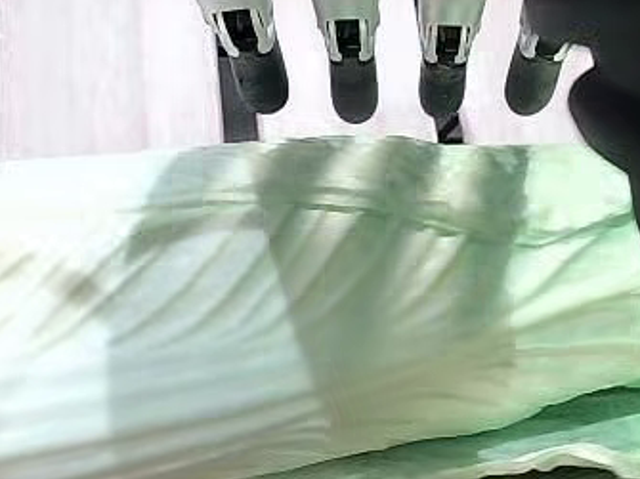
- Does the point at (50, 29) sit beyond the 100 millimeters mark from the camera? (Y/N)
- Y.
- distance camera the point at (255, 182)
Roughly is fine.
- 131 millimeters.
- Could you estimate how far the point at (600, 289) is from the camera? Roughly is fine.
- 124 millimeters.
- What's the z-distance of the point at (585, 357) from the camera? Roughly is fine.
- 126 millimeters.
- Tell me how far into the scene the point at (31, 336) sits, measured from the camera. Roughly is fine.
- 119 millimeters.
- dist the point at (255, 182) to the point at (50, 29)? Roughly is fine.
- 103 millimeters.
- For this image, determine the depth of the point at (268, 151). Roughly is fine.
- 134 millimeters.
